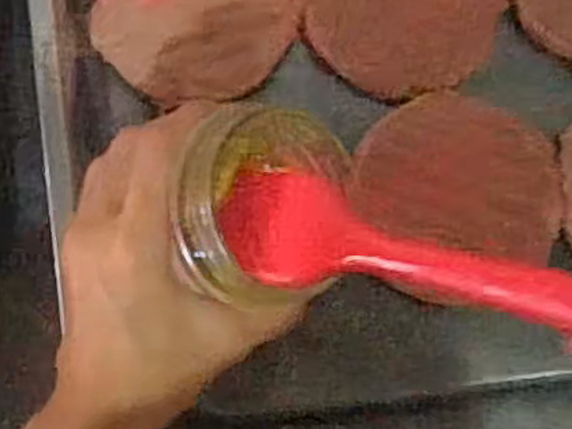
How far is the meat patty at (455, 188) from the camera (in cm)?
44.5
